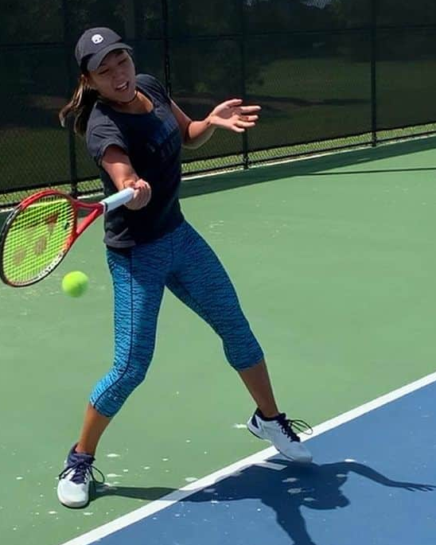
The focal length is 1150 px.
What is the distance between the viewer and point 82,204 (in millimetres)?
3917

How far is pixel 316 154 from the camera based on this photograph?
14.7m

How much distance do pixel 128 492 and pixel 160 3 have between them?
8.55m

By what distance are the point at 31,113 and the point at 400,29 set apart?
673 centimetres

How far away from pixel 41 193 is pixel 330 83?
10.9 metres

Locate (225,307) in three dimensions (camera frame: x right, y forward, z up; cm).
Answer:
(3, 444, -13)

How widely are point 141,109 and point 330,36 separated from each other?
10.8 m

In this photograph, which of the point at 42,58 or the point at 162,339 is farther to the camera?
the point at 42,58

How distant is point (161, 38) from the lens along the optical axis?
12.1 metres

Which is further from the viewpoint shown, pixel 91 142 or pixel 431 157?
pixel 431 157

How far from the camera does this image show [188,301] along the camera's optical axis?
446 cm

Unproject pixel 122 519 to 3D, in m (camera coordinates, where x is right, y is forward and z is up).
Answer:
(-0.35, 4.20, -0.89)

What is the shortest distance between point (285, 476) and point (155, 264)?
3.38 feet

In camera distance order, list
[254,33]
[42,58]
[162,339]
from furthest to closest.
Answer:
[254,33] > [42,58] > [162,339]

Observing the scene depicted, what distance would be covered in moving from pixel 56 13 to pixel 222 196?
7.92 feet

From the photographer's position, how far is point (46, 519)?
4201mm

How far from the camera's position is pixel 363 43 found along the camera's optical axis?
15063mm

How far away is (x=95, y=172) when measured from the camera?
463 inches

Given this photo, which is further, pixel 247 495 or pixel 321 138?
pixel 321 138

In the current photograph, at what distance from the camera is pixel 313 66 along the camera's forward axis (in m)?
14.2

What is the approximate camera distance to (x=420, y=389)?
5.57 meters

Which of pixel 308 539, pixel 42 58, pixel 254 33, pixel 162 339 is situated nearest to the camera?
pixel 308 539

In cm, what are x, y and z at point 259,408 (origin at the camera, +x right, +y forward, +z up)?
(17, 462, -54)
